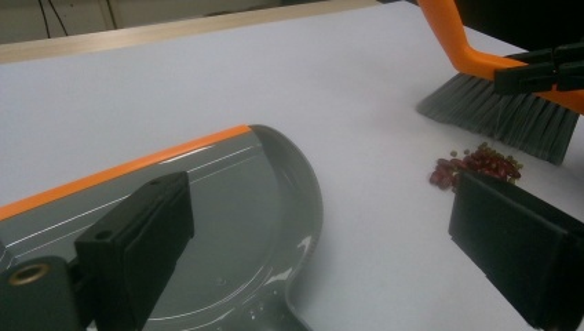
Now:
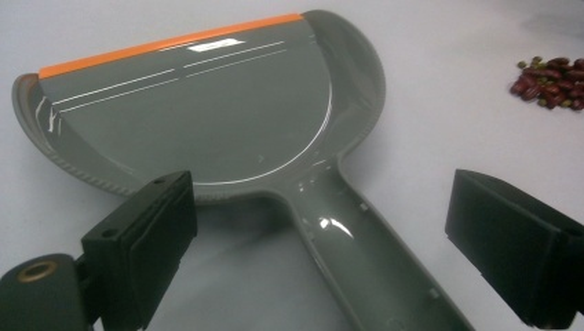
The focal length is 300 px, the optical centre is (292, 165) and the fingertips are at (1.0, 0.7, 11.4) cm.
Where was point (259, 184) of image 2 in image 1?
[217, 312]
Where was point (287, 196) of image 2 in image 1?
[241, 324]
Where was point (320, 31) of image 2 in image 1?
[267, 141]
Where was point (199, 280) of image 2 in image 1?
out of view
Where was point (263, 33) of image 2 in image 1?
[221, 146]
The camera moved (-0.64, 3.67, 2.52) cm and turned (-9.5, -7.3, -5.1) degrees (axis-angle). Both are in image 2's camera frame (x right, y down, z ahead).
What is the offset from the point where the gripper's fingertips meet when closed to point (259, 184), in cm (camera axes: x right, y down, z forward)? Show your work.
Same point in image 1: (217, 312)
Lens distortion: small
Without the rotation = (217, 312) rotated by (9.5, 7.3, 5.1) degrees = (250, 247)
Shift in y = 247 - 184 = 63 px
Pixels from centre = 247 - 165 = 82 px
Depth = (focal length * move down - pixels from centre * move ahead) / shift = (300 * 3.67 - 82 * 2.52) / 63 = (1101 - 206.64) / 63 = 894.36 / 63 = 14.2 cm
Right of the camera = (x - centre x) * depth / focal length = (259 - 292) * 14.2 / 300 = -1.6 cm
Down from the camera = (y - centre y) * depth / focal length = (184 - 165) * 14.2 / 300 = 0.9 cm
From the fingertips = (right, down, depth) - fingertips = (-1.6, 0.9, 14.2) - (1.0, 0.7, 11.4) = (-2.6, 0.2, 2.8) cm
Is that point where the fingertips would close? no
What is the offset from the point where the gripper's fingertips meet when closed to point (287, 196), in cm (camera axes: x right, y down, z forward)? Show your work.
Same point in image 1: (241, 324)
Lens distortion: small
Without the rotation = (241, 324) rotated by (9.5, 7.3, 5.1) degrees = (271, 260)
Shift in y = 260 - 196 = 64 px
Pixels from centre = 260 - 165 = 95 px
Depth = (focal length * move down - pixels from centre * move ahead) / shift = (300 * 3.67 - 95 * 2.52) / 64 = (1101 - 239.4) / 64 = 861.6 / 64 = 13.5 cm
Right of the camera = (x - centre x) * depth / focal length = (287 - 292) * 13.5 / 300 = -0.2 cm
Down from the camera = (y - centre y) * depth / focal length = (196 - 165) * 13.5 / 300 = 1.4 cm
From the fingertips = (right, down, depth) - fingertips = (-0.2, 1.4, 13.5) - (1.0, 0.7, 11.4) = (-1.2, 0.7, 2.1) cm
Is that point where the fingertips would close? no
